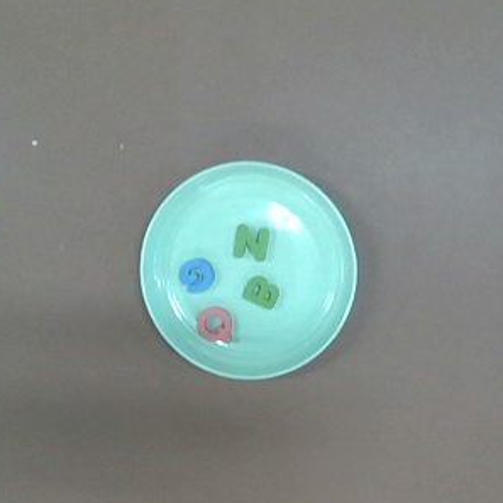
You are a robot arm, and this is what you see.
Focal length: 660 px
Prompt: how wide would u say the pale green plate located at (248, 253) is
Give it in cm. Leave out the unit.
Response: 19.8

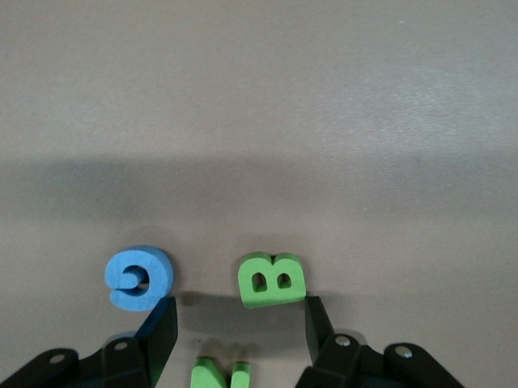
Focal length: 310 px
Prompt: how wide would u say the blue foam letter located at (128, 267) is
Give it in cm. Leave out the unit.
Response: 3.3

